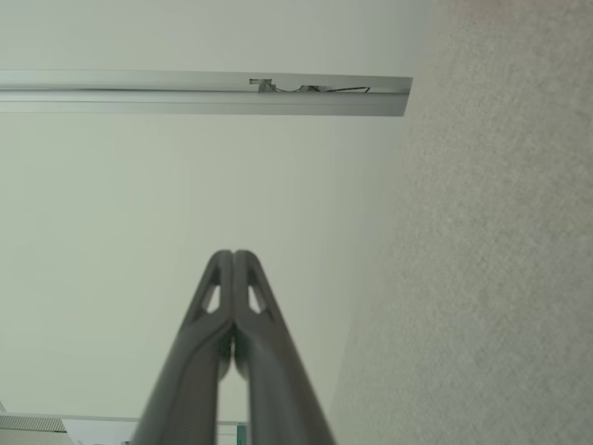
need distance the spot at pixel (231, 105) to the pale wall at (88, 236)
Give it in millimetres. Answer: My estimate is 413 mm.
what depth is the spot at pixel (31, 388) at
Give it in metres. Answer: About 1.043 m.
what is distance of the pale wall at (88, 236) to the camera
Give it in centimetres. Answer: Approximately 77.4 cm.
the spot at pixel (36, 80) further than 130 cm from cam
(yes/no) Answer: no
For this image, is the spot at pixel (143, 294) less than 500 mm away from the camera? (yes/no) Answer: no
